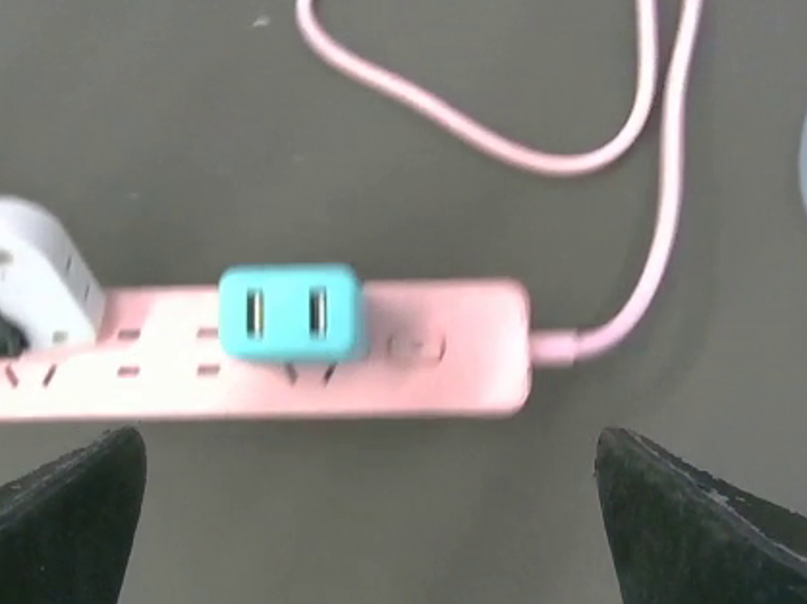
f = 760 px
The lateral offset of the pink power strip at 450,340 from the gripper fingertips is 1 inch to the right.
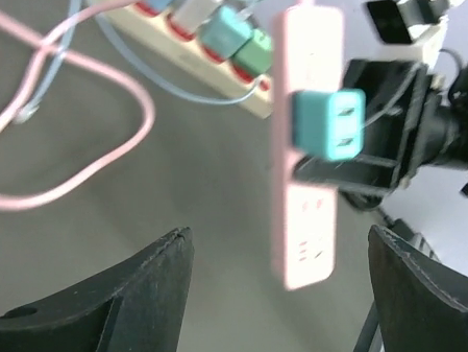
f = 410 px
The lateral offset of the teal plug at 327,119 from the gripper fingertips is 1 inch to the right.
